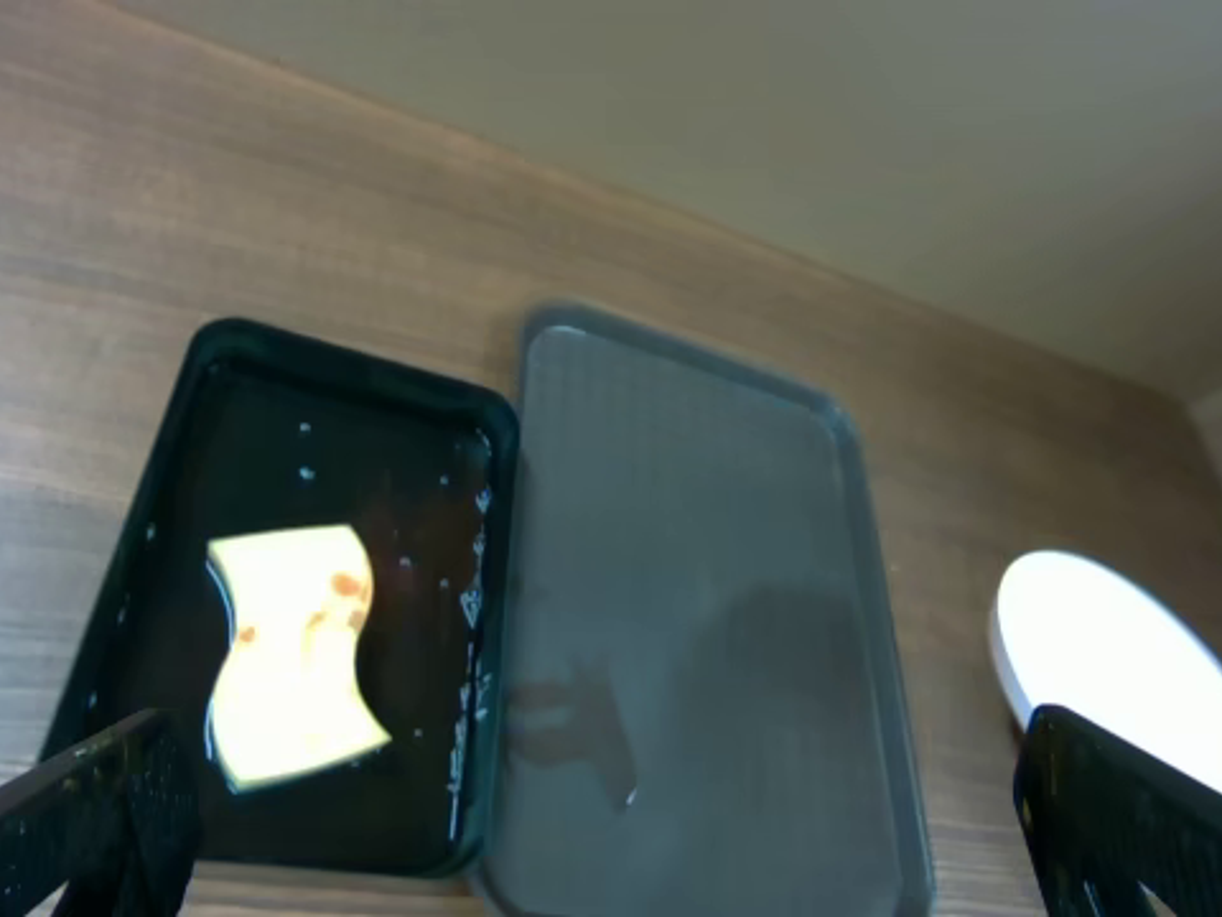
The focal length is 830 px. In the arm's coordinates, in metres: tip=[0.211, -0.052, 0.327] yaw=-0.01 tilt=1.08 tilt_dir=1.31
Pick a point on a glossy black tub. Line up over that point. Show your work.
Glossy black tub: pixel (174, 510)
Spot straight below the gripper: below the picture
Error right in the picture ≈ -0.086 m
Error up in the picture ≈ 0.179 m
Picture right, in the arm's axes = (cos(yaw), sin(yaw)) = (cos(-0.01), sin(-0.01)) = (1.000, -0.010)
Picture up, in the arm's axes = (-sin(yaw), cos(yaw)) = (0.010, 1.000)
Move = error right × picture right + error up × picture up = -0.086 × (1.000, -0.010) + 0.179 × (0.010, 1.000) = (-0.084, 0.180) m
Target = tip + move = (0.211, -0.052) + (-0.084, 0.180) = (0.127, 0.128) m
Distance to move = √((-0.084)² + 0.180²) = 0.199 m
Lined up to begin with (within 0.02 m)? 0.199 ≥ 0.02, so no
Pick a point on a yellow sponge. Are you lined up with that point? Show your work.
Yellow sponge: pixel (291, 655)
Spot straight below the gripper: below the picture
Error right in the picture ≈ -0.016 m
Error up in the picture ≈ 0.106 m
Picture right, in the arm's axes = (cos(yaw), sin(yaw)) = (cos(-0.01), sin(-0.01)) = (1.000, -0.010)
Picture up, in the arm's axes = (-sin(yaw), cos(yaw)) = (0.010, 1.000)
Move = error right × picture right + error up × picture up = -0.016 × (1.000, -0.010) + 0.106 × (0.010, 1.000) = (-0.015, 0.106) m
Target = tip + move = (0.211, -0.052) + (-0.015, 0.106) = (0.196, 0.054) m
Distance to move = √((-0.015)² + 0.106²) = 0.107 m
Lined up (within 0.02 m)? 0.107 ≥ 0.02, so no
